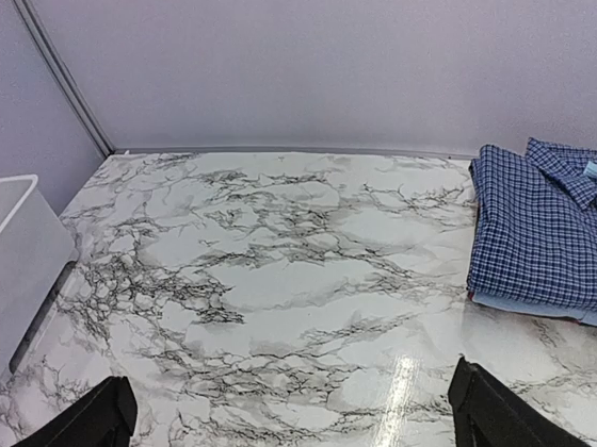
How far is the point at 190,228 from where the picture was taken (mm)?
about 565 mm
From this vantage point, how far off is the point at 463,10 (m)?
about 0.380 m
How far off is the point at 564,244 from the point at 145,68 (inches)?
about 28.5 in
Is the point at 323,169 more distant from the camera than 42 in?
no
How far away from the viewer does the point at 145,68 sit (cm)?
about 62.8 cm
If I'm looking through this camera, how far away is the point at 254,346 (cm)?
about 40.3 cm
